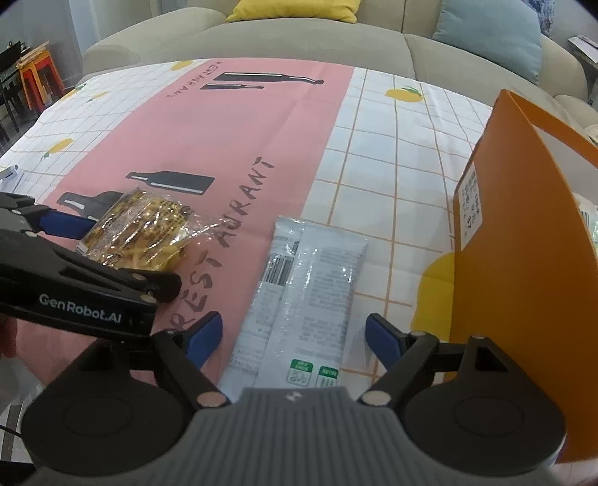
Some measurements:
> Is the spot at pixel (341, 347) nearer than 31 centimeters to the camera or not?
Yes
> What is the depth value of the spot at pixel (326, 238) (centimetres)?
Approx. 19.6 centimeters
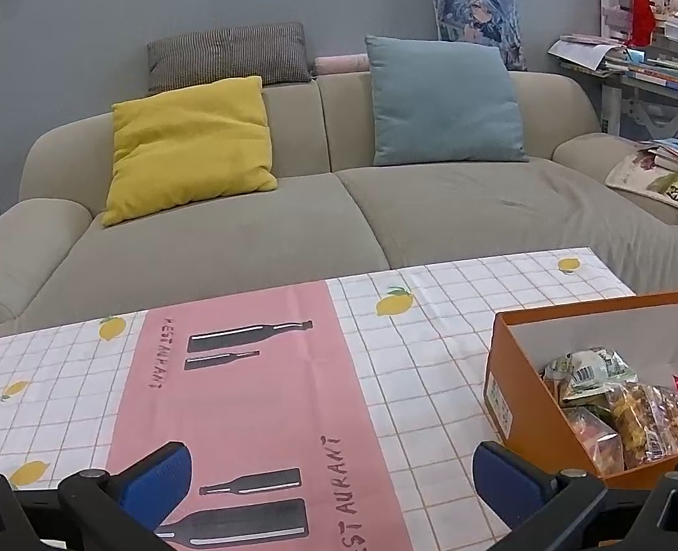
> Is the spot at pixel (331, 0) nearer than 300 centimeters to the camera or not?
Yes
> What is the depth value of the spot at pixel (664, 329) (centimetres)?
Approx. 47.4 centimeters
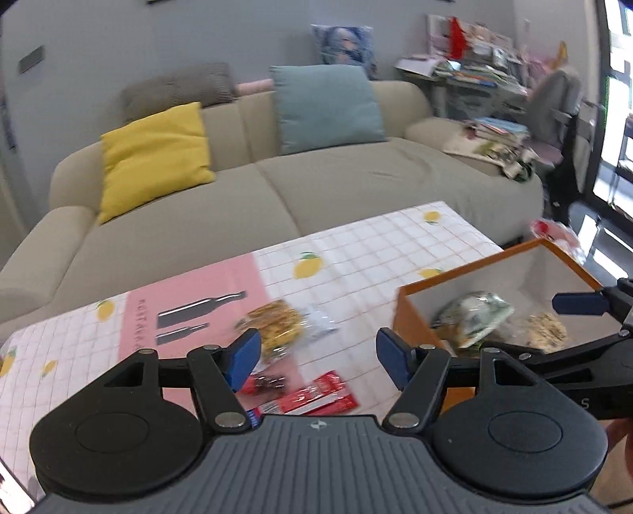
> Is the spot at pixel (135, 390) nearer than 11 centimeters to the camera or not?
Yes
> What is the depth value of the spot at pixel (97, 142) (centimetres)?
Approx. 101.0 centimeters
